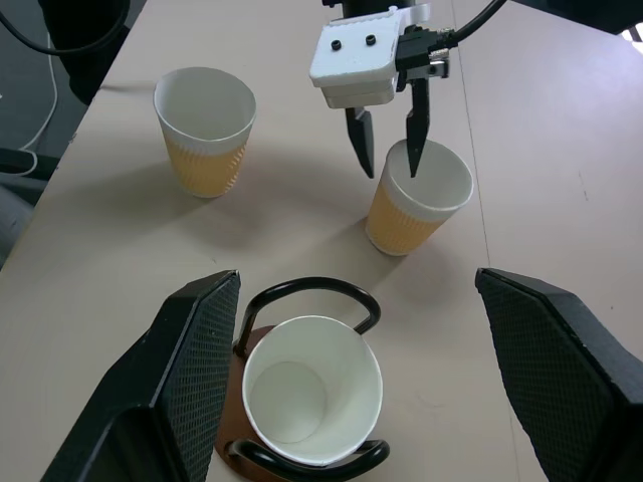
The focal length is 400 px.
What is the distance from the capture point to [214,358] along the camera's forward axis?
81 mm

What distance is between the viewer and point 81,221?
31.3cm

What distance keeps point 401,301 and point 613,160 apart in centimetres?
41.4

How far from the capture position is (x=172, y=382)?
0.200 feet

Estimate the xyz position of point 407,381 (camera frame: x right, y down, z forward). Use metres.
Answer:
(0.073, 0.113, 0.316)

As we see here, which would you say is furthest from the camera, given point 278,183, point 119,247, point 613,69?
point 613,69

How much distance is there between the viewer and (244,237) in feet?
1.124

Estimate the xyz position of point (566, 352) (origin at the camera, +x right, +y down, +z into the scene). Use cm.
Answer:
(4.3, 1.9, 6.7)

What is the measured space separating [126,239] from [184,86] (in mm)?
129

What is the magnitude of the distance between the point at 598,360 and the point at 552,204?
0.467 metres

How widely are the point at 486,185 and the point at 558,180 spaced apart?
11.2 cm

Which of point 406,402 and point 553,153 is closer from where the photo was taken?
point 406,402

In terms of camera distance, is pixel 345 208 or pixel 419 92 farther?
pixel 345 208

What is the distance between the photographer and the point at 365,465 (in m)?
0.165

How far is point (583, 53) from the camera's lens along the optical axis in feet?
2.157

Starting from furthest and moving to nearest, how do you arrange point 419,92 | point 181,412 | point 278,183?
point 278,183 → point 419,92 → point 181,412

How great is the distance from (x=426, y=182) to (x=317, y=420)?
0.208 metres

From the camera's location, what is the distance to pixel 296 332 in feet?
0.787

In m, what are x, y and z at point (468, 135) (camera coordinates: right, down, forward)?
(0.184, -0.126, 0.477)

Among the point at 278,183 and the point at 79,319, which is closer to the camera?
the point at 79,319

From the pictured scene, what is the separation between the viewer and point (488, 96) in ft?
1.716

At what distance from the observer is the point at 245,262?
0.332m

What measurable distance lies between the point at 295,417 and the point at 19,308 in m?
0.207
